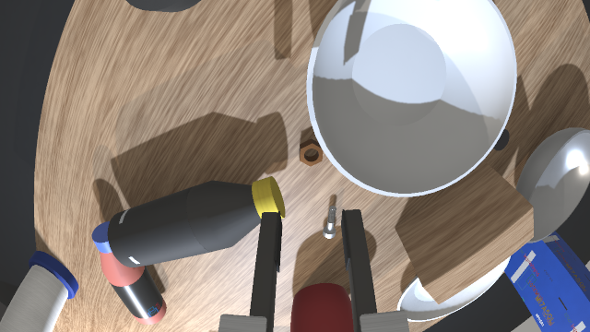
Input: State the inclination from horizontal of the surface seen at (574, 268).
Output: 90°
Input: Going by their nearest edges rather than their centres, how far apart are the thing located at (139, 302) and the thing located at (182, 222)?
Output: 0.9 cm
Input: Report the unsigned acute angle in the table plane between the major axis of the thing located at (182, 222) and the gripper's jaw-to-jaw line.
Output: 15°
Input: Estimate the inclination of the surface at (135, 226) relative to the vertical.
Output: 37°
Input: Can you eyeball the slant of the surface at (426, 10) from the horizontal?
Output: 39°
